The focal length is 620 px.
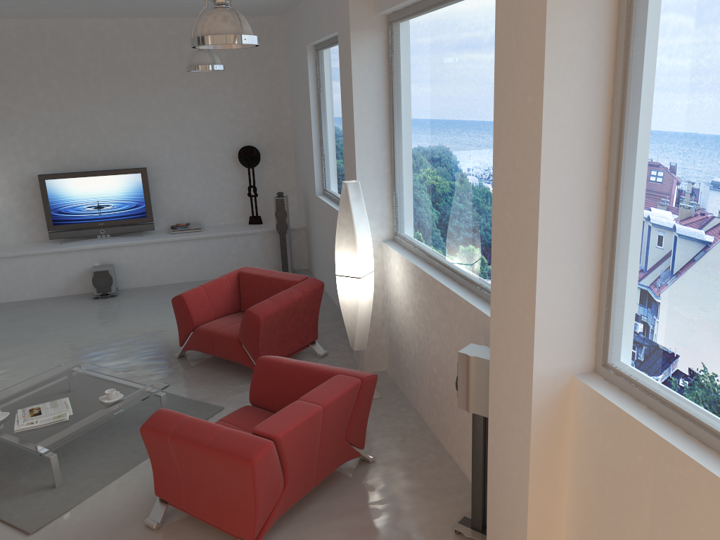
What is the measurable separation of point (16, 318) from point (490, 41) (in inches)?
260

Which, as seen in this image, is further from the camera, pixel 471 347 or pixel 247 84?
pixel 247 84

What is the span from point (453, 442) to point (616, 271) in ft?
6.82

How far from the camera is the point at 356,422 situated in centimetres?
394

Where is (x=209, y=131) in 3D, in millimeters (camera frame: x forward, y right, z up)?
(8819, -2133, 1954)

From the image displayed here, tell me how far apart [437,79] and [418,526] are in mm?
2794

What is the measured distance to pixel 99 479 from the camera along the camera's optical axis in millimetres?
4183

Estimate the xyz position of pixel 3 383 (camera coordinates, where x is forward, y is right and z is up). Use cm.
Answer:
(572, -327, -104)

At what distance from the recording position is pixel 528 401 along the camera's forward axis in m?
2.73

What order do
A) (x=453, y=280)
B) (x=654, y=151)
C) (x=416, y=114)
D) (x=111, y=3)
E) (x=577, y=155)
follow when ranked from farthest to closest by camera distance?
(x=111, y=3)
(x=416, y=114)
(x=453, y=280)
(x=577, y=155)
(x=654, y=151)

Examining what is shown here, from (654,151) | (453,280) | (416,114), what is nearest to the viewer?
(654,151)

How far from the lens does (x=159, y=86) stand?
850 centimetres

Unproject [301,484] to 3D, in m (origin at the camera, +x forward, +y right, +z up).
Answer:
(3.58, -0.34, -1.23)

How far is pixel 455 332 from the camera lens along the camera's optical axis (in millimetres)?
3973

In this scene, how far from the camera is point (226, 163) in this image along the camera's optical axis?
900 cm

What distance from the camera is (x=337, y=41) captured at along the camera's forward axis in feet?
21.3

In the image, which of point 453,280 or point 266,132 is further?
point 266,132

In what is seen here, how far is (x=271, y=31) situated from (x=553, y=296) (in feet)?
24.0

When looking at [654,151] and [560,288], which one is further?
[560,288]

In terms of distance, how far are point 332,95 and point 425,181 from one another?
294 centimetres

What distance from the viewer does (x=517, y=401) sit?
111 inches

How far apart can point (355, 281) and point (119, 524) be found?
2.29 m

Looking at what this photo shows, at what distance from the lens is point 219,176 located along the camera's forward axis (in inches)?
355
